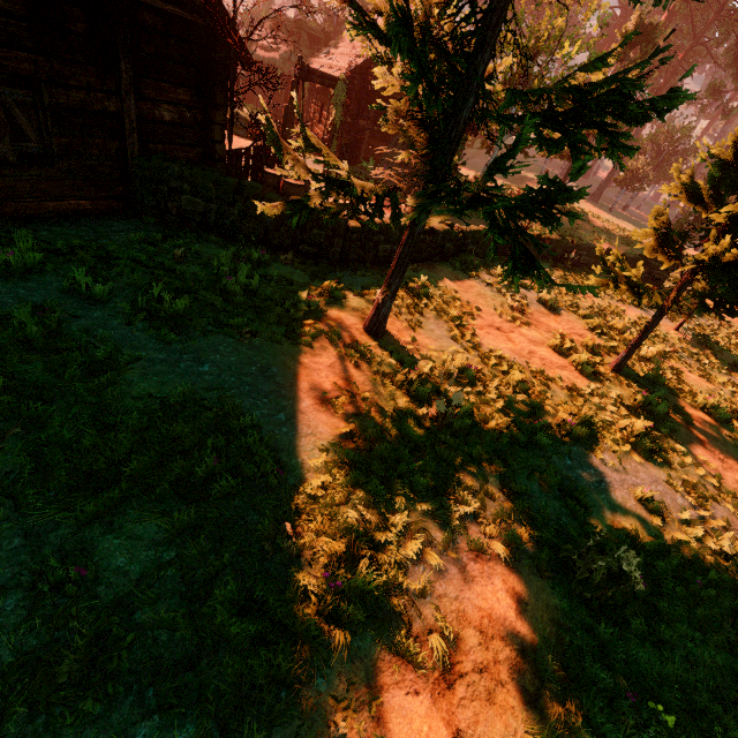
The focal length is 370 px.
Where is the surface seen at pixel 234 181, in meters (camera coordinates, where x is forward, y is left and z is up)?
(7.78, 2.83, 3.95)

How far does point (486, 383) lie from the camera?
682 centimetres

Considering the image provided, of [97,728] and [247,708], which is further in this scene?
[247,708]

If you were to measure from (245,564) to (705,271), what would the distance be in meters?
9.19

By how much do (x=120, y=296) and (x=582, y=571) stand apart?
23.8 ft

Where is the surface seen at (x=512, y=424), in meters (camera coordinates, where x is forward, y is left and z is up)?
(6.12, -2.38, -0.93)

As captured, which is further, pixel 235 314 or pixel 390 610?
pixel 235 314

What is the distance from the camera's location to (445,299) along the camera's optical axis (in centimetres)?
948

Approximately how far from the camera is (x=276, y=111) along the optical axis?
26984 millimetres

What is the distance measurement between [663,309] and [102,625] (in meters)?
10.3

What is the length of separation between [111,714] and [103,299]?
5028mm

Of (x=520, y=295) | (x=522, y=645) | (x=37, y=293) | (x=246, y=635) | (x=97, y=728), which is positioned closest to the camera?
(x=97, y=728)

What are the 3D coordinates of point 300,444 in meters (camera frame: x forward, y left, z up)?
(4.54, 0.84, -0.93)

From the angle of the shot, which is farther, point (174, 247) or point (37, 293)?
point (174, 247)

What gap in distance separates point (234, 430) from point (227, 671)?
222 cm

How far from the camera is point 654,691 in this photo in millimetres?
3766

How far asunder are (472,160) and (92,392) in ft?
188

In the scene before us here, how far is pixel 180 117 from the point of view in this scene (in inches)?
298

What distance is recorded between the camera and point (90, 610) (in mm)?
2707

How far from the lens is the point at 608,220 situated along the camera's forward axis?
99.0 feet

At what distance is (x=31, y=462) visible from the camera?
3.40m

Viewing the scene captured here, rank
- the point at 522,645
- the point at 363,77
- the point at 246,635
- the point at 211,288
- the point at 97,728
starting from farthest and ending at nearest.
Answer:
the point at 363,77 > the point at 211,288 > the point at 522,645 > the point at 246,635 > the point at 97,728

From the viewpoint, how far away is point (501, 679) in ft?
11.1
